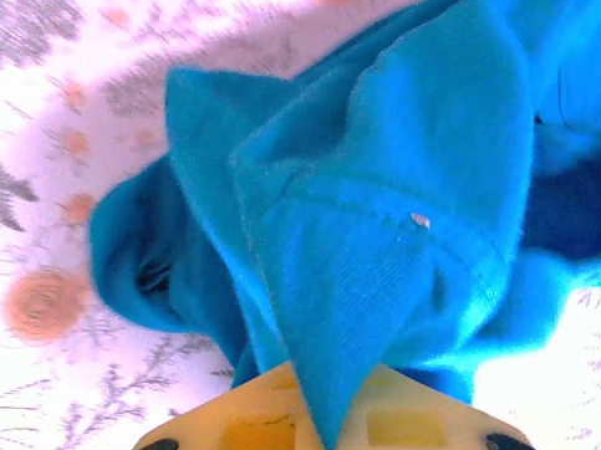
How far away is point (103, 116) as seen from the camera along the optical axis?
307 millimetres

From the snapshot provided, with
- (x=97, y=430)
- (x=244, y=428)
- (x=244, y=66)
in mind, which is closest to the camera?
(x=244, y=428)

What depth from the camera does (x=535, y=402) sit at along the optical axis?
287mm

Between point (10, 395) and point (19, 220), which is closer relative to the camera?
point (10, 395)

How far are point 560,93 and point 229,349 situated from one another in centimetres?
23.5

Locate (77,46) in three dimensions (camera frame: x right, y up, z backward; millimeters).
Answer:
(-146, 117, -318)

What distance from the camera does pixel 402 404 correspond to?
72 mm

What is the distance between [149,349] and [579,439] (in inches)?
10.09

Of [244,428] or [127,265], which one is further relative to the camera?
[127,265]

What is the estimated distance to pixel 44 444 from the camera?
258 mm

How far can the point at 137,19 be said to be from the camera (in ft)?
1.074

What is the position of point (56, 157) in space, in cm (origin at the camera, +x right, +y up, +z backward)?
(-14.8, 4.1, -29.7)

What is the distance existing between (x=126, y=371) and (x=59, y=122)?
0.157m

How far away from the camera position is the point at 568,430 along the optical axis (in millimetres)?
284

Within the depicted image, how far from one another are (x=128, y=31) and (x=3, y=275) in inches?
6.78

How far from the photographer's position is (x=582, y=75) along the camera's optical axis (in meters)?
0.270

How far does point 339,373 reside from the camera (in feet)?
0.250

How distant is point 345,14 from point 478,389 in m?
0.268

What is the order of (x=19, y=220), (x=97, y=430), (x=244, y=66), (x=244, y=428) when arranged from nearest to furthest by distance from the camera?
(x=244, y=428) → (x=97, y=430) → (x=19, y=220) → (x=244, y=66)

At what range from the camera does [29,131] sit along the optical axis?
0.984 ft

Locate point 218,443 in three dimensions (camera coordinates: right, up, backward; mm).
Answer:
(-11, -30, -68)

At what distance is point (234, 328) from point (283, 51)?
19.2 cm
